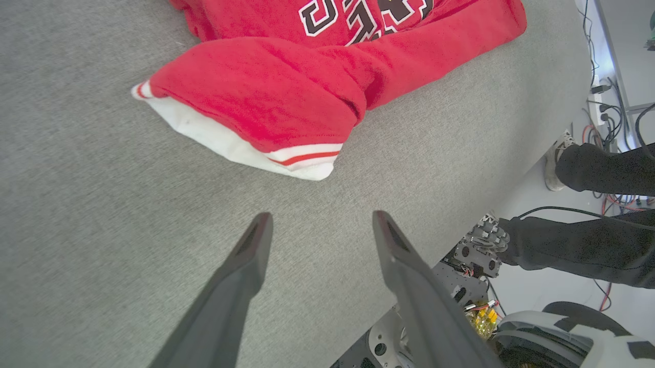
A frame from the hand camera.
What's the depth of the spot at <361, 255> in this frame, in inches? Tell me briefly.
The spot at <361, 255> is at a depth of 9.5 in.
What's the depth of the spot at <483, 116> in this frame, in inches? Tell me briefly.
The spot at <483, 116> is at a depth of 12.1 in.
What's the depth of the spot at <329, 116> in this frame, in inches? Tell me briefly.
The spot at <329, 116> is at a depth of 7.7 in.
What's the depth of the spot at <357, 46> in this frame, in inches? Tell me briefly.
The spot at <357, 46> is at a depth of 8.5 in.
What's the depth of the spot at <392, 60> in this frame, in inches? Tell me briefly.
The spot at <392, 60> is at a depth of 9.0 in.
